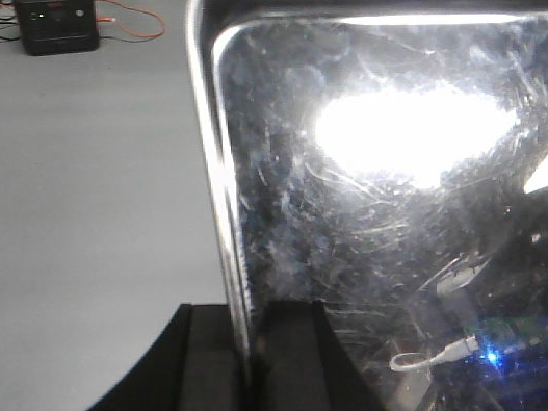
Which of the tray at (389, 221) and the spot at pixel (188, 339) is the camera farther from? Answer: The tray at (389, 221).
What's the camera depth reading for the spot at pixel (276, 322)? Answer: Approx. 11.1 cm.
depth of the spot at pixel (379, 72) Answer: Approx. 18.1 cm.
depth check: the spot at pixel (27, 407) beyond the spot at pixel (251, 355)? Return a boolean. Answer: True
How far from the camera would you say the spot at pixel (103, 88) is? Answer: Approx. 220.3 cm.
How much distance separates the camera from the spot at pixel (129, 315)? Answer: Approx. 138.3 cm.
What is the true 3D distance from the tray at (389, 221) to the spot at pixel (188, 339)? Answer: Approx. 9.6 cm.
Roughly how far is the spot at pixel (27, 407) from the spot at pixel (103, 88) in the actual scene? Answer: Approx. 142.2 cm.
